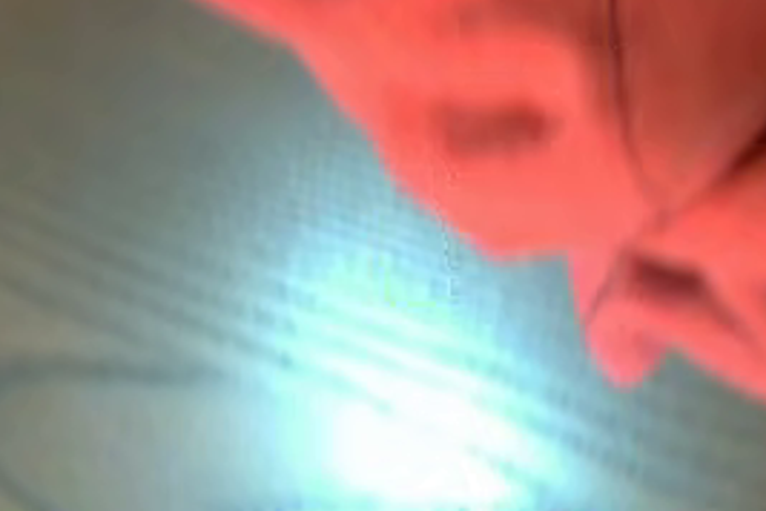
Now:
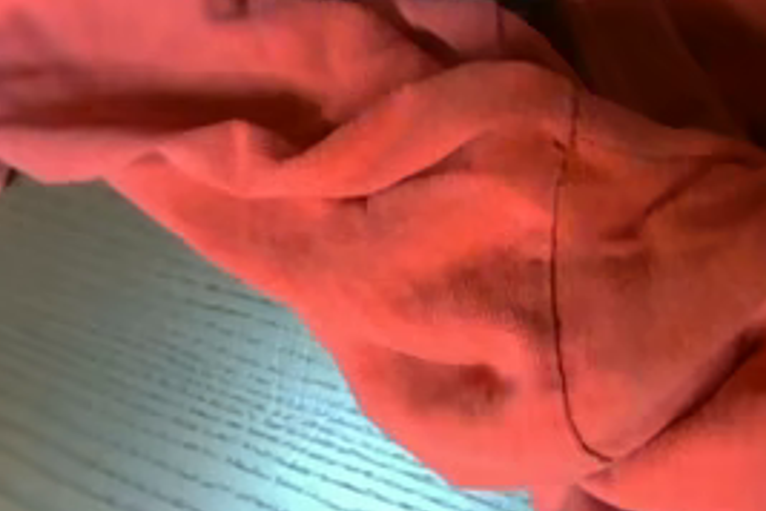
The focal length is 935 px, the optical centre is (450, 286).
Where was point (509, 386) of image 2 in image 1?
[557, 122]
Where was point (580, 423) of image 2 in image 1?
[641, 152]
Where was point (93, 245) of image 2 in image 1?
[95, 18]
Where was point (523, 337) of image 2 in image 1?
[577, 56]
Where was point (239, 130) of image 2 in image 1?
out of view
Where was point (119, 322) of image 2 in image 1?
[127, 104]
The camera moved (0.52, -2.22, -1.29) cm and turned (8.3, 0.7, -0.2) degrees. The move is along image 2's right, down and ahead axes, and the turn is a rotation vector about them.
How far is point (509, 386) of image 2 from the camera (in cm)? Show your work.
Match in image 1: (557, 122)
Lens distortion: small
With the camera's turn undone = (557, 122) rotated by (-8.3, -0.7, 0.2) degrees = (544, 260)
Disparity in y = 260 - 386 = -126 px
Pixels from centre = 260 - 286 = -26 px
Depth = (focal length · move down - pixels from centre · move ahead) / disparity = (935 · (-2.22) - (-26) · (-1.29)) / (-126) = (-2075.7 - 33.54) / (-126) = -2109.24 / (-126) = 16.7 cm
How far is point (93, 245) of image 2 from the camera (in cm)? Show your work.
Match in image 1: (95, 18)
Lens distortion: small
With the camera's turn undone = (95, 18) rotated by (-8.3, -0.7, 0.2) degrees = (93, 158)
Disparity in y = 158 - 245 = -87 px
Pixels from centre = 158 - 286 = -128 px
Depth = (focal length · move down - pixels from centre · move ahead) / disparity = (935 · (-2.22) - (-128) · (-1.29)) / (-87) = (-2075.7 - 165.12) / (-87) = -2240.82 / (-87) = 25.8 cm
